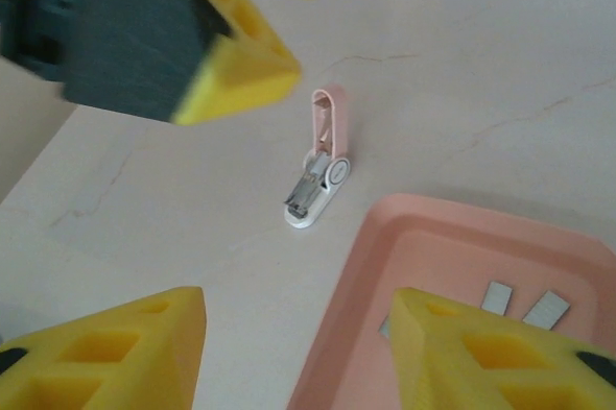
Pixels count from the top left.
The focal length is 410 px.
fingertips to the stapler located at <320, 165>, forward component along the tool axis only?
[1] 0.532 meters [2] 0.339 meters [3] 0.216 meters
3
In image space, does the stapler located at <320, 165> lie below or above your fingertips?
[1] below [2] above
2
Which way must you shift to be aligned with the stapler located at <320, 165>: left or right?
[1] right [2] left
1
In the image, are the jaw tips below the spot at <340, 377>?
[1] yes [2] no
2
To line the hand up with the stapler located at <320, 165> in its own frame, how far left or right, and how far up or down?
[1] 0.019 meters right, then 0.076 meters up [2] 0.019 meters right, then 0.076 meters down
2
